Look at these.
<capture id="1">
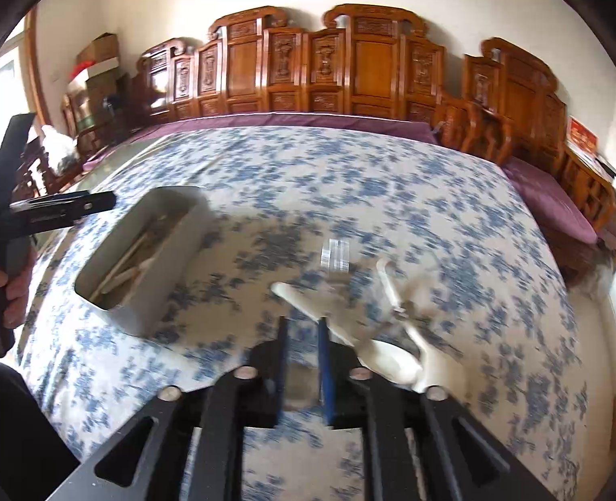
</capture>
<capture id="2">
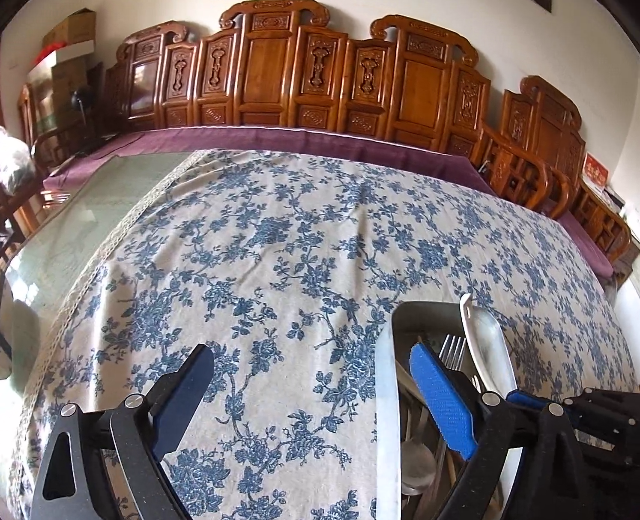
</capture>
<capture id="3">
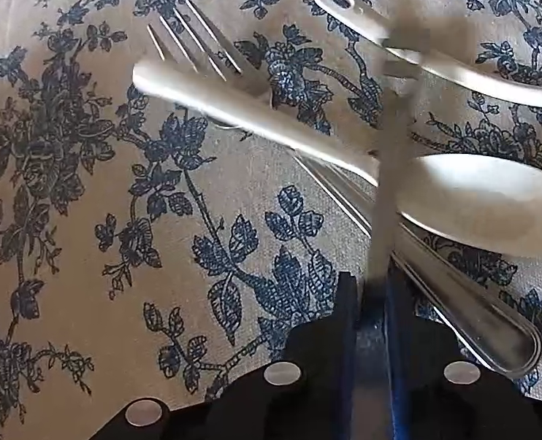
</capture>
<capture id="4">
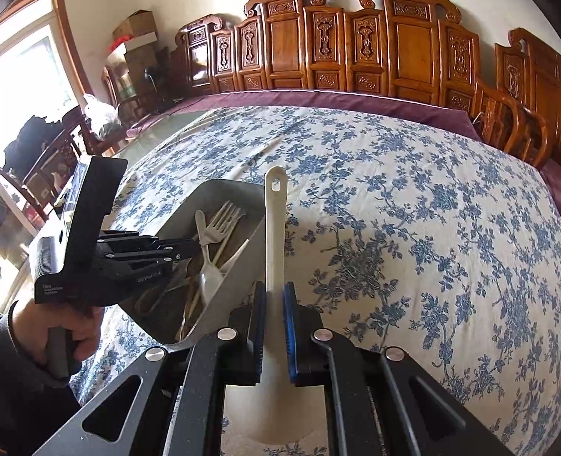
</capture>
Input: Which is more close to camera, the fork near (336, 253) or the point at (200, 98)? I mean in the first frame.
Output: The fork near (336, 253).
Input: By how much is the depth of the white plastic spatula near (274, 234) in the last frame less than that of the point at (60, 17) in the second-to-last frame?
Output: 2.7 in.
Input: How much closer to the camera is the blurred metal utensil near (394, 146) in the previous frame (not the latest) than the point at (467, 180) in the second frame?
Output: 29.0 in.
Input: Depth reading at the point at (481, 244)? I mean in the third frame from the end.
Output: About 15.6 in.
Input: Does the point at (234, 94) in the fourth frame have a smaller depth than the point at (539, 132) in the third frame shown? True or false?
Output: False.
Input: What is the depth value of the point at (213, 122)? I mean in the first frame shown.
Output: About 44.8 in.
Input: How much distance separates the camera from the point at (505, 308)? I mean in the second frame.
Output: About 11.8 in.
